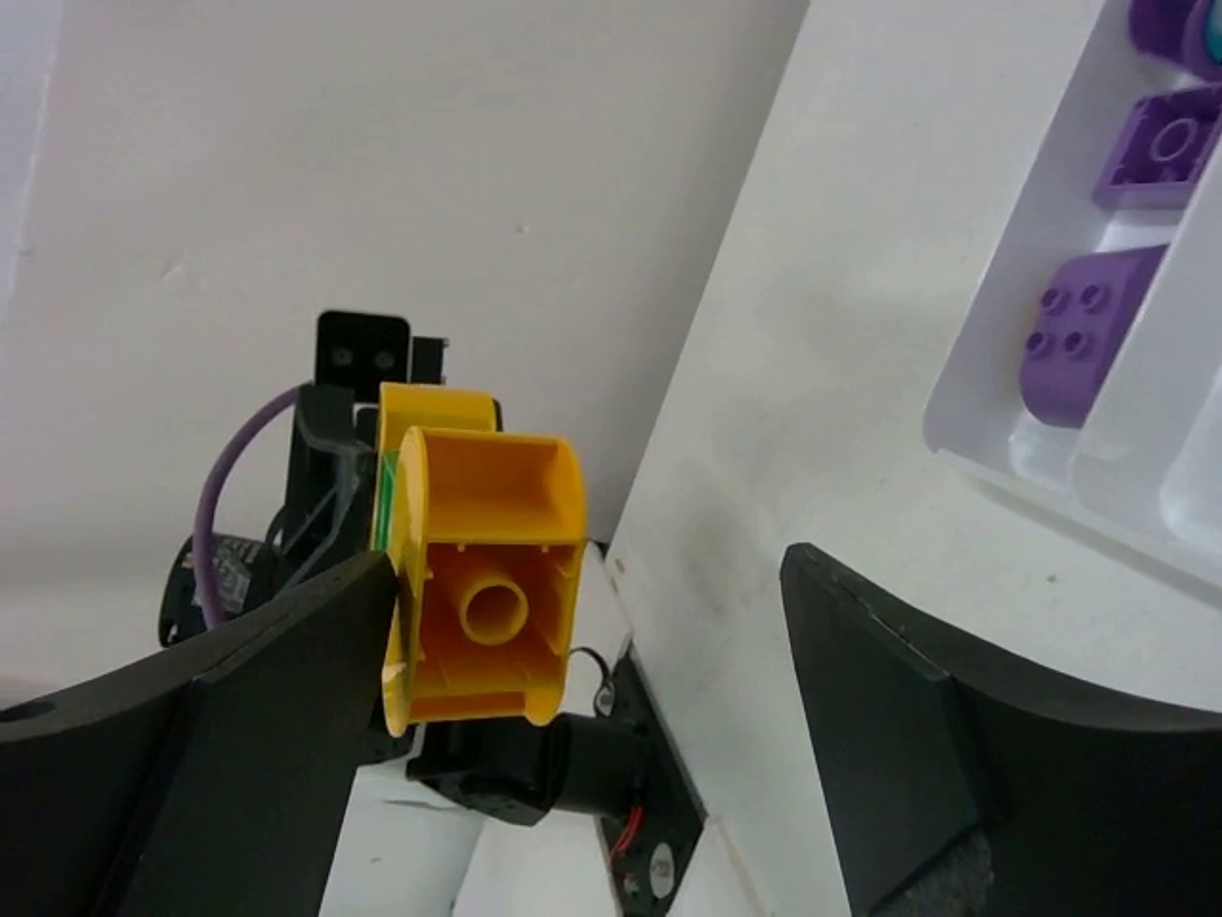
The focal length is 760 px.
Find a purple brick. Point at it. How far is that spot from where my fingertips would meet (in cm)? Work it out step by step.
Where the fingertips would meet: at (587, 561), depth ≈ 14.9 cm
Purple brick: at (1093, 297), depth ≈ 24.7 cm
Forward = object depth - fingertip depth = 24.7 - 14.9 = 9.8 cm
Right of the fingertips ≈ 16.4 cm
Down from the fingertips ≈ -7.4 cm
Distance = sqrt(forward^2 + right^2 + down^2) = sqrt(9.8^2 + 16.4^2 + (-7.4)^2) = 20.5 cm
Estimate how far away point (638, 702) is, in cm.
54.3
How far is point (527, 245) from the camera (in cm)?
69.0
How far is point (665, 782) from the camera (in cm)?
46.9
